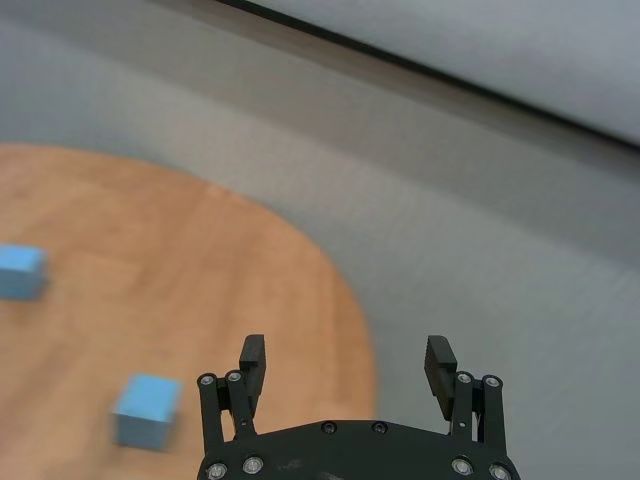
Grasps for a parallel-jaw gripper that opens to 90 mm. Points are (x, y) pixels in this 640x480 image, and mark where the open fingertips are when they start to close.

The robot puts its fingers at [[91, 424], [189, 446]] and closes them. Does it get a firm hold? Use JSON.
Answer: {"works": true}

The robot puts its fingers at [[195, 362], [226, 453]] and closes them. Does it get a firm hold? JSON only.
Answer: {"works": false, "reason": "misses"}

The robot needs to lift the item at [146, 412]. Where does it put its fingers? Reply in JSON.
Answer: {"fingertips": [[104, 411], [190, 427]]}

